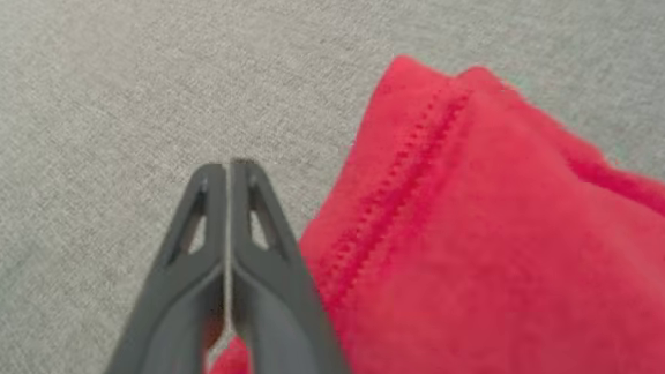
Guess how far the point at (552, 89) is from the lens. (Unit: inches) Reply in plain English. 7.7 inches from the camera.
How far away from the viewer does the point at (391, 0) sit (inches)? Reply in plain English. It's 9.5 inches away.
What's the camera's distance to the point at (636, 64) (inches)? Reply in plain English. Around 7.8 inches.
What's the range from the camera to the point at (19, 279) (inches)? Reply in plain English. Around 7.4 inches.
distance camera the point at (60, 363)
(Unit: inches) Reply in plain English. The point at (60, 363) sits about 6.6 inches away.
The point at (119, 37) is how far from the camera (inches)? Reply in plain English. Depth: 10.5 inches.
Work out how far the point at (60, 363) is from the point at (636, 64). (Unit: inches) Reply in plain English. Estimated: 8.0 inches.
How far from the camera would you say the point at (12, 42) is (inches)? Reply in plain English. Close to 11.4 inches.
